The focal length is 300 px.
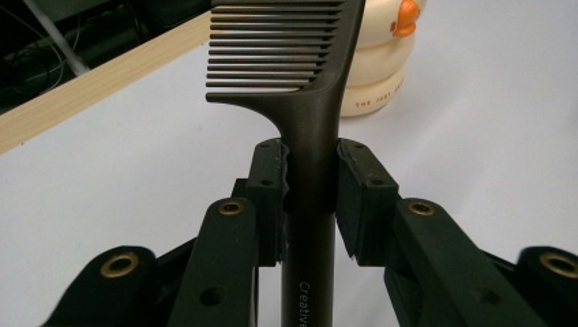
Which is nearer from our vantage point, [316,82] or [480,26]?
[316,82]

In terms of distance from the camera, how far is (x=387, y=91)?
0.761 feet

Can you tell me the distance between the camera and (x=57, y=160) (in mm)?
242

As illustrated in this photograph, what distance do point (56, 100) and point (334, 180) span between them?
14.28 inches

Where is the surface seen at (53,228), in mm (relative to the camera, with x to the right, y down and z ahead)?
(-163, 46, 204)

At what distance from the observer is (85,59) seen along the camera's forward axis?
148.7 cm

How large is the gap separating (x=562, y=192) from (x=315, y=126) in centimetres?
20.5

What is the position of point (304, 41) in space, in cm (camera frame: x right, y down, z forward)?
(0.6, -4.0, 9.8)

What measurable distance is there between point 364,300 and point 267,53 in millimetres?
140

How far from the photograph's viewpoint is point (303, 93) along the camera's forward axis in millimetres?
96

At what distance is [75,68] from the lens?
1.348m

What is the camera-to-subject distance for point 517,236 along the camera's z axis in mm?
181

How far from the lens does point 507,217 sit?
0.189 meters

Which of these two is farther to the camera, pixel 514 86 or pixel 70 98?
pixel 70 98

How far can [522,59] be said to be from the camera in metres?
0.284

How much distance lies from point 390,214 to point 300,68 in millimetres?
55

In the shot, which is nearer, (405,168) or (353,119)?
(405,168)
